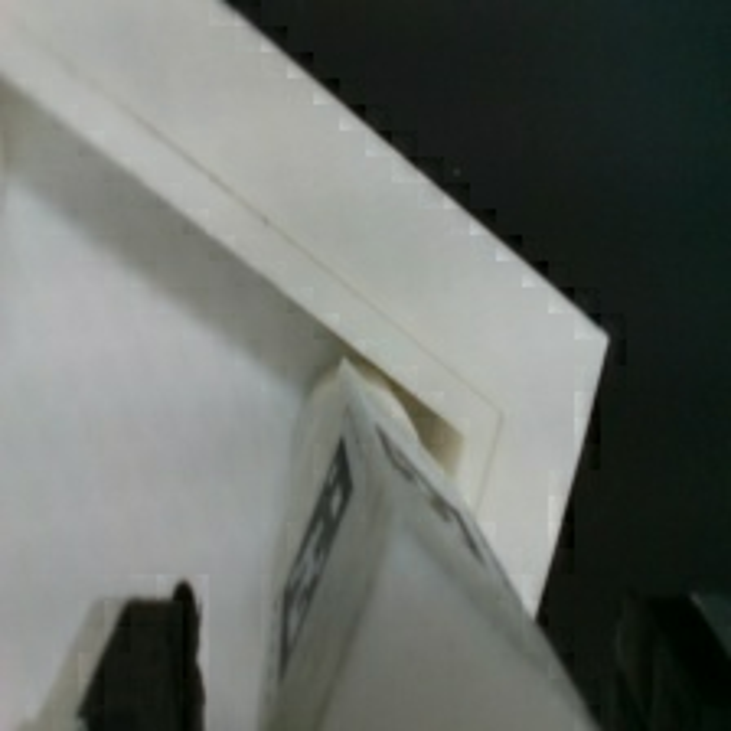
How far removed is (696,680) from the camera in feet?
0.23

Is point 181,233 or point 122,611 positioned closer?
point 122,611

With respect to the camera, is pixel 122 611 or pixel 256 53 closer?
pixel 122 611

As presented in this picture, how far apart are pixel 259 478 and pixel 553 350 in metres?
0.08

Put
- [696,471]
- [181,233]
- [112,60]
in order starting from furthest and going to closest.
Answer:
1. [696,471]
2. [181,233]
3. [112,60]

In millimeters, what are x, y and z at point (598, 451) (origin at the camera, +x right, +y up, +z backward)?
(70, -16, -160)

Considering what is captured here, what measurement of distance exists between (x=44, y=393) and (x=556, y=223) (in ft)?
0.47

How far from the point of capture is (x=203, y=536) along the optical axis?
0.14 meters

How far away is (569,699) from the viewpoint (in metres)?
0.06

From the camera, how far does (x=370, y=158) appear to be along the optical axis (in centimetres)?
11.6

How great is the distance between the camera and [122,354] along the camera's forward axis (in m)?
0.14

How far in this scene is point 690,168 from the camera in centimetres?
15.6

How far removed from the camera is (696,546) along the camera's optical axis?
0.17 metres

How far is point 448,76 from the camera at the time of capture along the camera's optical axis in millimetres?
146

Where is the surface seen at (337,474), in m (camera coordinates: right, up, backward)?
(-0.005, -0.010, -0.080)

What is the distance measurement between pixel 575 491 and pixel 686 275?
0.164ft

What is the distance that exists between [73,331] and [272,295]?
5.2 cm

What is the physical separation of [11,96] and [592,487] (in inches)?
6.78

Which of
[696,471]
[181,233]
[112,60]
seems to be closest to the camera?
[112,60]

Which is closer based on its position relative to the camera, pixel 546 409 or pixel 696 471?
pixel 546 409

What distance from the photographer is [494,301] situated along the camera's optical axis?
0.12m

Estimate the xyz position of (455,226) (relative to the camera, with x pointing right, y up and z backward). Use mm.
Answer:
(20, 17, -120)
